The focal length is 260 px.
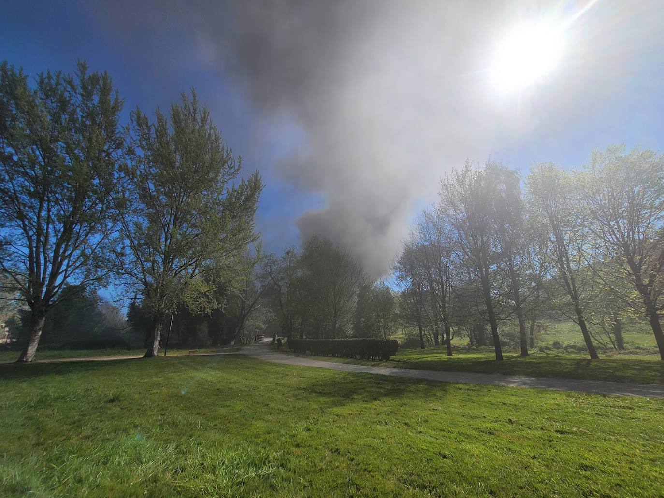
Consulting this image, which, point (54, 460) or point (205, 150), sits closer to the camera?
point (54, 460)

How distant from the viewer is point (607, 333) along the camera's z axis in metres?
19.7

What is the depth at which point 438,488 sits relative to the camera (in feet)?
10.2

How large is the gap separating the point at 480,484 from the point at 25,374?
1683 centimetres

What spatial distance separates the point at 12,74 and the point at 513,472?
27.4 m

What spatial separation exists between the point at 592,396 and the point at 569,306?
11978 millimetres

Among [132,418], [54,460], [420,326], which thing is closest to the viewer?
[54,460]

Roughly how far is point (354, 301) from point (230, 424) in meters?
29.3

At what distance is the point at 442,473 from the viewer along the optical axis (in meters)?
3.40

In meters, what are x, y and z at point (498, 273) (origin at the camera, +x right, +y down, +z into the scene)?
(11.33, 1.68, 17.94)

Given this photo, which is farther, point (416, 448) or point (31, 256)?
point (31, 256)

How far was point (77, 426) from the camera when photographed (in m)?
5.02

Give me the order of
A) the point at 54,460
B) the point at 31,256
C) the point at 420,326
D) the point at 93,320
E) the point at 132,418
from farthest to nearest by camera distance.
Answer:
the point at 93,320, the point at 420,326, the point at 31,256, the point at 132,418, the point at 54,460

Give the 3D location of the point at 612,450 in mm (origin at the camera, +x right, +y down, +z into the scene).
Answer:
(4247, 3056, 3984)

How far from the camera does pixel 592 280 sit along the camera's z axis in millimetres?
16422

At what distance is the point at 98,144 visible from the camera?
1642 cm

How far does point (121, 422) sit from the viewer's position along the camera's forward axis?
17.0 ft

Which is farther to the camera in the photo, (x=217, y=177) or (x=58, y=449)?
(x=217, y=177)

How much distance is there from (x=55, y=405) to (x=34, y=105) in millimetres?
18227

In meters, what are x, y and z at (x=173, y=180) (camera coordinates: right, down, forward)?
(-11.01, -4.77, 18.28)

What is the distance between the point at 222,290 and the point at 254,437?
101 feet

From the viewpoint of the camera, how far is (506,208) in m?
18.4

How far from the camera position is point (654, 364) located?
38.8 feet
